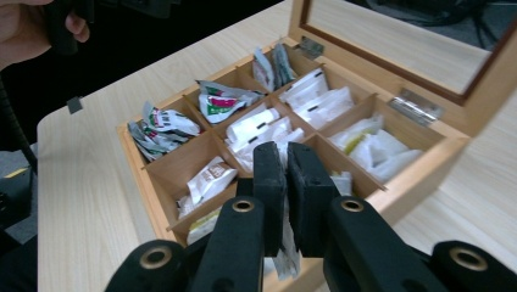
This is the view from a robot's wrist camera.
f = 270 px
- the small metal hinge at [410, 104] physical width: 20 mm.
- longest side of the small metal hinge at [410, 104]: 37 mm.
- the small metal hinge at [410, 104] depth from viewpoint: 224 mm.
